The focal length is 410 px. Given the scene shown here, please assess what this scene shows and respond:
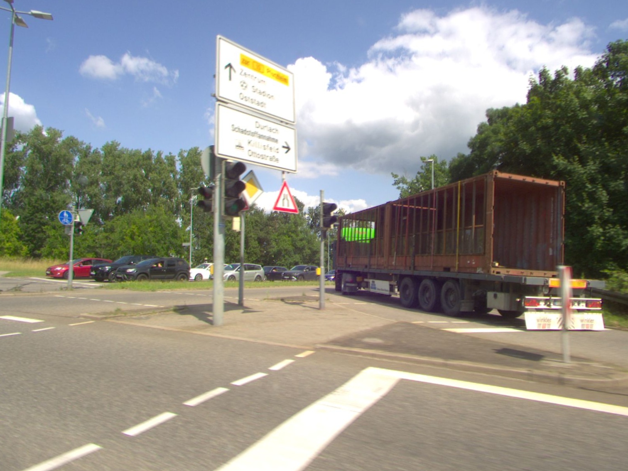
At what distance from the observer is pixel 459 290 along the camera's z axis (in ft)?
37.3

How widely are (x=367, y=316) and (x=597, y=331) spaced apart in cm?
549

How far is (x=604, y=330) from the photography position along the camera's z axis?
367 inches

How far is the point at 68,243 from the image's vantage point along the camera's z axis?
6767 cm

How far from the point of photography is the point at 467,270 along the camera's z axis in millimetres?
11100

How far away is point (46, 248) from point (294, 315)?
7279 centimetres

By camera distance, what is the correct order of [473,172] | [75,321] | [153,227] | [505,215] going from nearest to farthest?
[75,321] < [505,215] < [473,172] < [153,227]

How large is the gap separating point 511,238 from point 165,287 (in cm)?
1493

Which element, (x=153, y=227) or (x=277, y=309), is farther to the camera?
(x=153, y=227)

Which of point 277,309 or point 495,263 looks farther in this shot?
point 277,309

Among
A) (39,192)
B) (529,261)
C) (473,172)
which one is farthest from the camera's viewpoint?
(39,192)

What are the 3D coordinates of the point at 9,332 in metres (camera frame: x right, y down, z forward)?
(-5.57, 1.70, 7.78)

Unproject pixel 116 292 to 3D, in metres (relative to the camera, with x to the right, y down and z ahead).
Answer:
(-8.14, 2.25, 17.29)

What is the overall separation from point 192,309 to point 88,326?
140 inches

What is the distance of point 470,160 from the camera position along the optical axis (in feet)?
87.8

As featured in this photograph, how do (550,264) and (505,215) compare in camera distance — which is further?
(505,215)

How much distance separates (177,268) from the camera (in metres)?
25.4

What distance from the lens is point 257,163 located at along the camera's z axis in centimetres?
913

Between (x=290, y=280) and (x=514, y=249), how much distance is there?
21845 mm

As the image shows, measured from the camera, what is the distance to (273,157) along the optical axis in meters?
9.46

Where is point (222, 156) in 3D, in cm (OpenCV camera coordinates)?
(-188, -157, 857)

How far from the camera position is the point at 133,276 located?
23054 mm

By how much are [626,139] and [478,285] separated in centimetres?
1543
